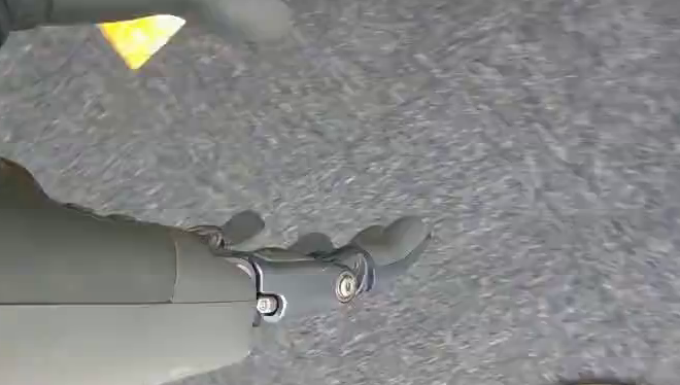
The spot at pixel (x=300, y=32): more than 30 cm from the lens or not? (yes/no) Yes.
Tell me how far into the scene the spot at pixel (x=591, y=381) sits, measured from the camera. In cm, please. Roughly 68.6 cm from the viewpoint.
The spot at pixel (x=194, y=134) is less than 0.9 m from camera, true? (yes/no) Yes.
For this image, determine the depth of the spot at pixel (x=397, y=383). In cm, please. Maybe 77.2 cm.
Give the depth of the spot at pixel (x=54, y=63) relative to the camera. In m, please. The camera is 0.708 m from the spot at pixel (x=54, y=63).
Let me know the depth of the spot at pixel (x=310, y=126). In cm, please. Approximately 65.0 cm.
